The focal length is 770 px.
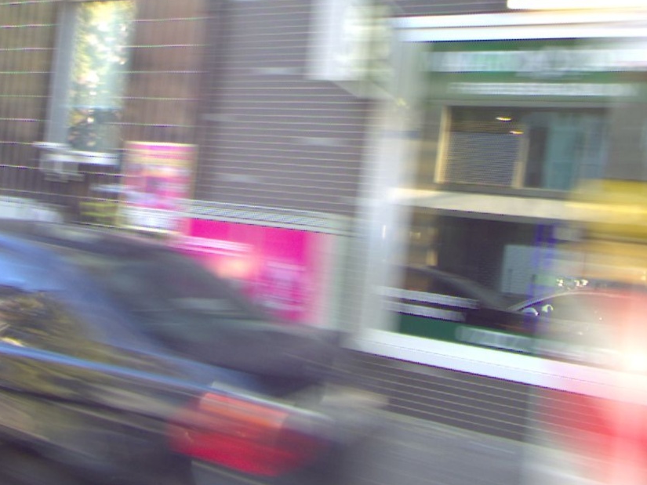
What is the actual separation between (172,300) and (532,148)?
7.68 meters

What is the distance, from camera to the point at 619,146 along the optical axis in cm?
1063

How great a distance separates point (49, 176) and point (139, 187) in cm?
120

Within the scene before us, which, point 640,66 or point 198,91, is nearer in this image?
point 640,66

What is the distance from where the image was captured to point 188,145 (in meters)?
7.25

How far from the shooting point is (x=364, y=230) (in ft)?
21.6

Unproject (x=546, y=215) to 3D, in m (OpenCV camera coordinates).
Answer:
(2.93, -0.35, 10.94)

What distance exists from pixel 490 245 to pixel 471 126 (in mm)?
5698

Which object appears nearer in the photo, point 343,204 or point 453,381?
point 453,381

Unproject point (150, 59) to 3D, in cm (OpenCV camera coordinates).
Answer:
(-171, -174, 750)

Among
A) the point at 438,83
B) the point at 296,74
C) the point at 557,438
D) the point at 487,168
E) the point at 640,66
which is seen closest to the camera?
the point at 640,66

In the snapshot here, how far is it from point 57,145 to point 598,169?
22.1 feet

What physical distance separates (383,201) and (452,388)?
154 centimetres

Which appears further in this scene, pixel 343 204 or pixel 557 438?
pixel 343 204

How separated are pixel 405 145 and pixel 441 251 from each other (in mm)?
7498

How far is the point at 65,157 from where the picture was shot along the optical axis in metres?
7.88

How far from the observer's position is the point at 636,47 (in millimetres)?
2829

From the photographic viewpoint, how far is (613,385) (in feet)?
8.27

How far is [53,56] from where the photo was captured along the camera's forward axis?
8102 mm

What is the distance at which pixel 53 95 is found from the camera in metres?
8.16

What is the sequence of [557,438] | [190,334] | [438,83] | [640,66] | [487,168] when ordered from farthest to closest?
[487,168] > [438,83] > [557,438] > [190,334] > [640,66]

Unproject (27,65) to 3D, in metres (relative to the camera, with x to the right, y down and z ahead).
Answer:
(-3.24, -1.87, 8.12)

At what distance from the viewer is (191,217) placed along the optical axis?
21.4 feet
